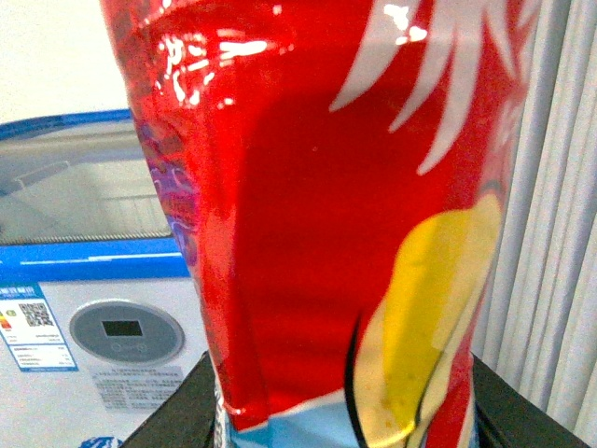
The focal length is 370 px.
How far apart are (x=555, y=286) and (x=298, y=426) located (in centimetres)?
48.1

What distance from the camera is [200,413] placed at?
6.6 centimetres

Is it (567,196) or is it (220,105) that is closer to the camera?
(220,105)

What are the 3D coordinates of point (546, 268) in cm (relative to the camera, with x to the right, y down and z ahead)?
(29.9, 4.8, 44.5)

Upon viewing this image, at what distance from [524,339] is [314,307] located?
0.56 meters

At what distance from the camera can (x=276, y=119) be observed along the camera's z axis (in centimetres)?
5.7

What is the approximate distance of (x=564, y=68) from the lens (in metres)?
0.38

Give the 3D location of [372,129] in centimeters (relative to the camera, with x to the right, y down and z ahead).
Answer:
(1.1, -1.5, 5.8)

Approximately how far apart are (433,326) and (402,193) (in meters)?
0.03

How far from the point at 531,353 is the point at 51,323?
56.2cm

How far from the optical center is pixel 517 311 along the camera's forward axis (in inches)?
20.22

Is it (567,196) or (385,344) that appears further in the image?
(567,196)

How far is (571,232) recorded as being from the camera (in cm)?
40.3

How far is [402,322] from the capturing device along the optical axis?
65 millimetres

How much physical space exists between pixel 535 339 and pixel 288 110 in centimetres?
55.0

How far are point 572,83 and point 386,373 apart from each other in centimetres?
43.9

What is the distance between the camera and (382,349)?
0.07m

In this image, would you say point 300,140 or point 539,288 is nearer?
point 300,140

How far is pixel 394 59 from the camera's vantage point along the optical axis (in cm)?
5.5

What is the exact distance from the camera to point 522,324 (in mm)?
505

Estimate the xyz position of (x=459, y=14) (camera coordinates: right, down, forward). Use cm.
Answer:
(2.5, -3.3, 5.6)
